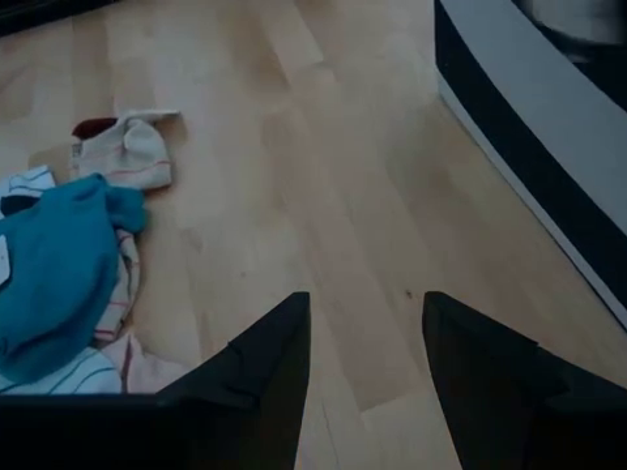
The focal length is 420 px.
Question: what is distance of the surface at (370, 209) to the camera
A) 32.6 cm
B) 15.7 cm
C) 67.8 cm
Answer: A

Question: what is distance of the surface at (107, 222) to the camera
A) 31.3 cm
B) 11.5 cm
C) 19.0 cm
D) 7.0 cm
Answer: A

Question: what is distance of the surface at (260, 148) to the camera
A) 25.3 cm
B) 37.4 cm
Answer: B

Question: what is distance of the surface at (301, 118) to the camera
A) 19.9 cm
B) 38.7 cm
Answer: B

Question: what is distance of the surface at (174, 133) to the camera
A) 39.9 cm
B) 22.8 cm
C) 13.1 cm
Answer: A

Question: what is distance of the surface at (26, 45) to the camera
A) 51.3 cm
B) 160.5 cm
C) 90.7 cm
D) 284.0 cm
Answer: A

